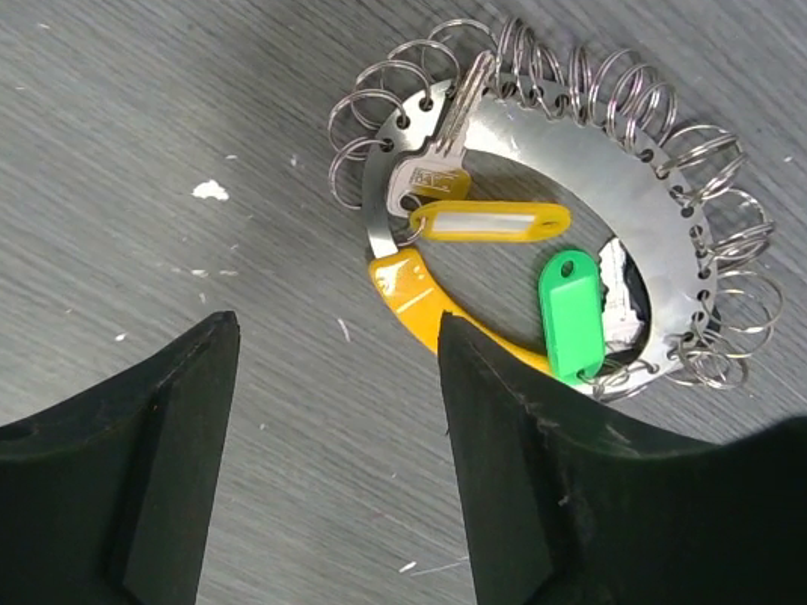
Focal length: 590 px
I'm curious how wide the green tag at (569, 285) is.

1.9 centimetres

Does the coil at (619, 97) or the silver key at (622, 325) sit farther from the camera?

the silver key

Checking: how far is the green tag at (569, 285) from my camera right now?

19.4 centimetres

